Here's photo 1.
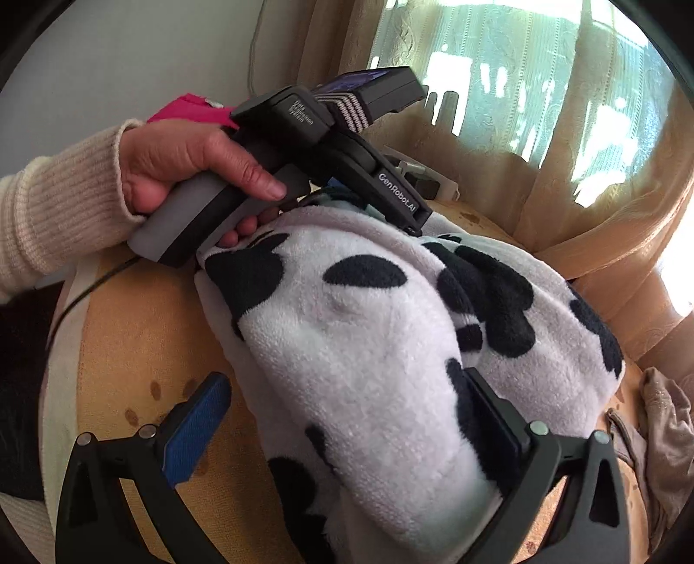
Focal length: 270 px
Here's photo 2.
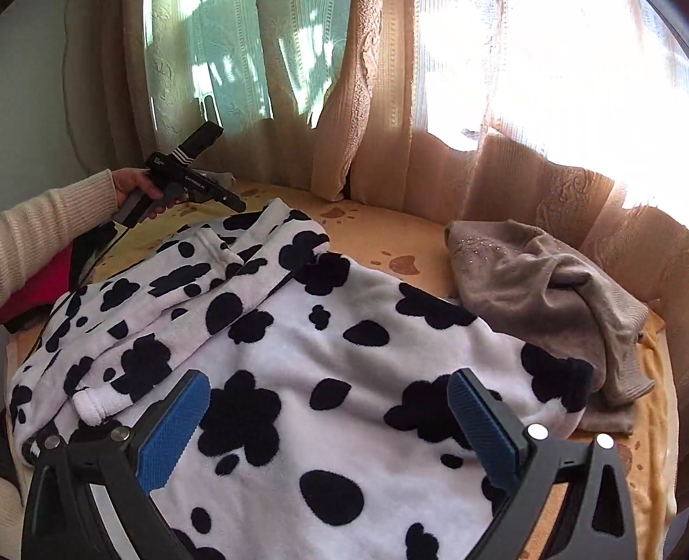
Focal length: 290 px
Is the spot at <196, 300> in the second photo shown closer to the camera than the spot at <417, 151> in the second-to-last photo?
Yes
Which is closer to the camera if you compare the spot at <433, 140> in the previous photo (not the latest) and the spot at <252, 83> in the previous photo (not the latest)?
The spot at <433, 140> in the previous photo (not the latest)
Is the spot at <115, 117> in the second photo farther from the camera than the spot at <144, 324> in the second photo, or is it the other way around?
The spot at <115, 117> in the second photo
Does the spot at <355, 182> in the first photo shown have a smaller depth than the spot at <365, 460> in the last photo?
Yes
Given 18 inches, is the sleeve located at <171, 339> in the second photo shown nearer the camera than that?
Yes
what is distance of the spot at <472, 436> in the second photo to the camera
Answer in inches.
3.2 inches
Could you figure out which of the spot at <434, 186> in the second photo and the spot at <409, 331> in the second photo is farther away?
The spot at <434, 186> in the second photo
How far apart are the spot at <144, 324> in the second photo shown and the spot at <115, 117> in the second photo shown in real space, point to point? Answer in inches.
41.8 inches
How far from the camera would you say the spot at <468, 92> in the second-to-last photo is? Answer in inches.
15.1 inches
